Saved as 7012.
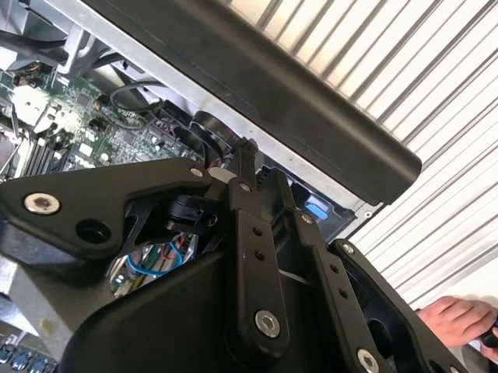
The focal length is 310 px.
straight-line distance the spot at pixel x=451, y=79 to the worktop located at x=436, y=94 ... 17 millimetres.
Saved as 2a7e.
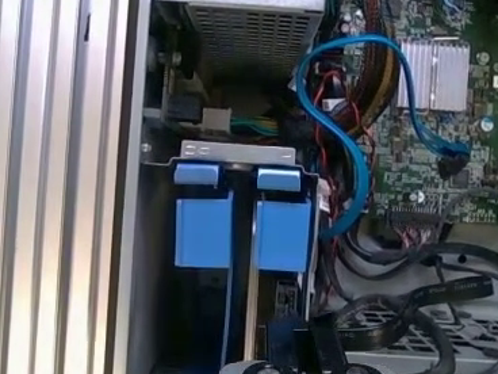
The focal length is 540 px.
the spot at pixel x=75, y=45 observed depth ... 355 millimetres.
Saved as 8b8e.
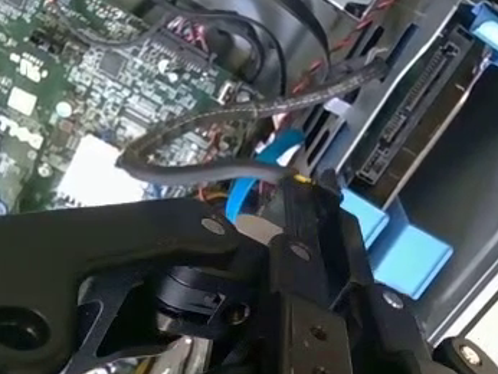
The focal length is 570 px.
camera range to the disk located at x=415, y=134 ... 199 millimetres.
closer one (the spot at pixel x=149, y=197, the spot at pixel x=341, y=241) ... The spot at pixel x=341, y=241.
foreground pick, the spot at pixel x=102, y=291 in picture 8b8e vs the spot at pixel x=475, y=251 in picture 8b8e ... The spot at pixel x=102, y=291 in picture 8b8e.
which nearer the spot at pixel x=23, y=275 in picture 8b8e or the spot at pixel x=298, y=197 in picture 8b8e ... The spot at pixel x=23, y=275 in picture 8b8e.
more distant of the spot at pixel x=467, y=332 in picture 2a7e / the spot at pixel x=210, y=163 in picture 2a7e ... The spot at pixel x=467, y=332 in picture 2a7e.
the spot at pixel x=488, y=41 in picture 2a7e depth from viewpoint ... 339 millimetres.
